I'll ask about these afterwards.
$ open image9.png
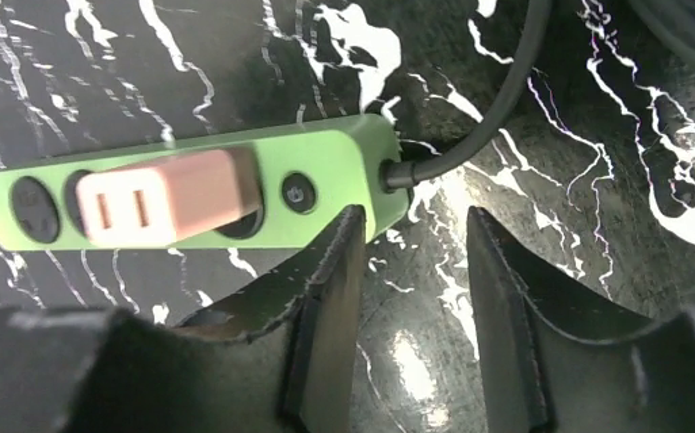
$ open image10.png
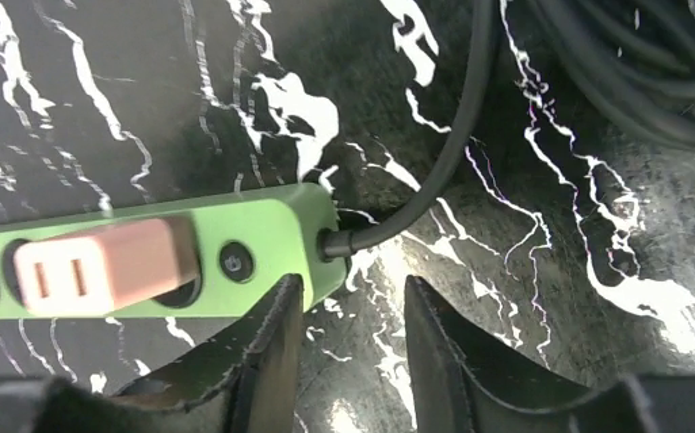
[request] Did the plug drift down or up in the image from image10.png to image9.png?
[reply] Up
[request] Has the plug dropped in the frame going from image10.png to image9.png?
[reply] No
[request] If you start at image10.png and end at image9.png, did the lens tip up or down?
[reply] Down
